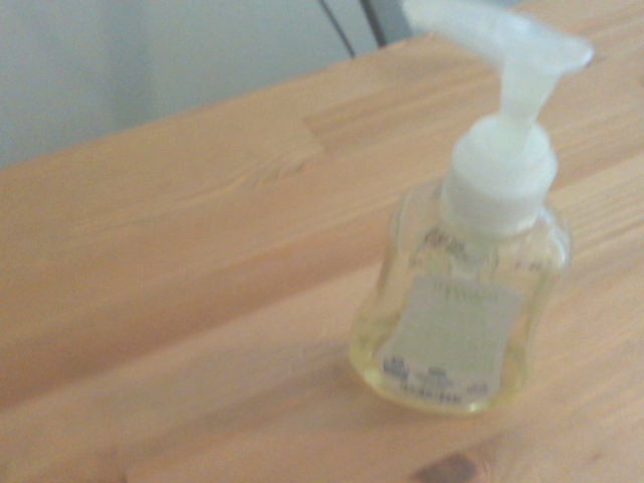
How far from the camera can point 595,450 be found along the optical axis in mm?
272

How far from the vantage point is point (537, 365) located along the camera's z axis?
29.5 cm

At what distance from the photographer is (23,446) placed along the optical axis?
0.919 ft

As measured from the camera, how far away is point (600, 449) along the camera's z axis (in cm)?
27.2

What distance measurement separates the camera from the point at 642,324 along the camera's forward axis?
30.6cm

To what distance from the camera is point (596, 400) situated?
0.285m

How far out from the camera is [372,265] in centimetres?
32.8
